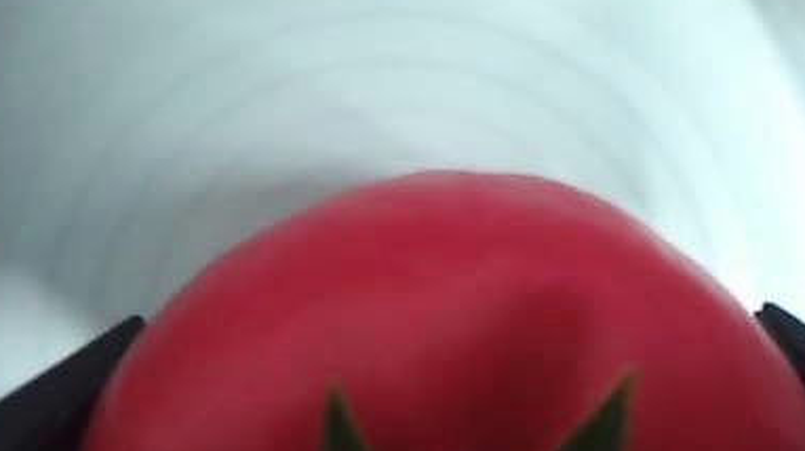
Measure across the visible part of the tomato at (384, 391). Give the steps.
Real size ≈ 6.6 cm
Opposite edges: (104, 391), (803, 391)
Size in the image = 803 - 104 = 699 px
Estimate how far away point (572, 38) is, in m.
0.138
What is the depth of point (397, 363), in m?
0.078
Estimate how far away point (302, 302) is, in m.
0.082
